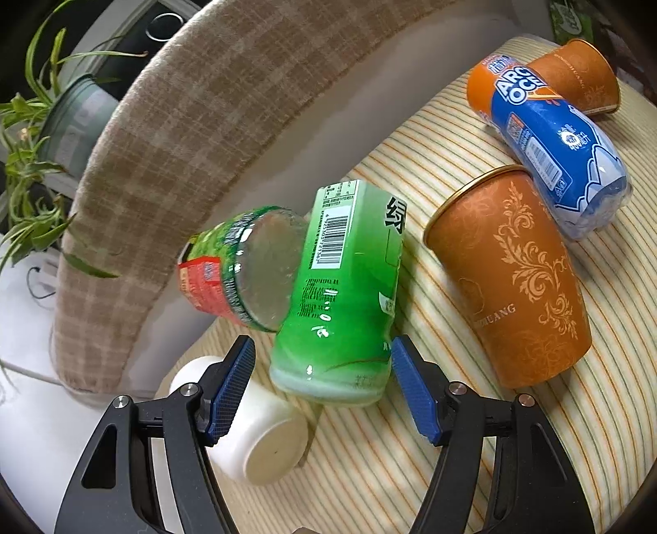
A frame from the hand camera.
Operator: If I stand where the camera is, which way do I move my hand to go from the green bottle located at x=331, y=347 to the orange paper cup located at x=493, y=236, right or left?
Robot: right
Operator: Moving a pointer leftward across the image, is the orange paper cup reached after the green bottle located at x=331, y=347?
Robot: no
